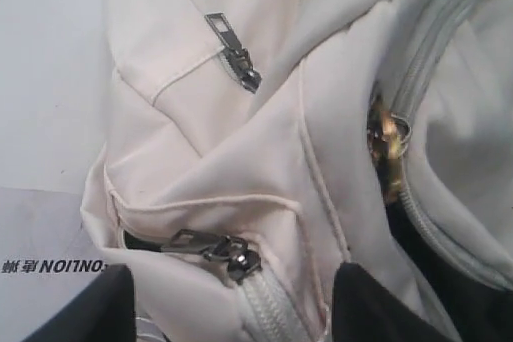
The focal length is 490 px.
Question: Please tell me the depth of the zipper at (236, 60) as seen from the camera.
Answer: 21.7 centimeters

Question: how far do the fingers have to go forward to get to the white paper tag at (41, 258)
Answer: 8.9 centimeters

Question: Do I correct left or right to get aligned with the white paper tag at (41, 258)?
Answer: left

Question: Check the wrist cam and decide if the hand goes up or down to aim at the zipper at (236, 60).
Answer: up

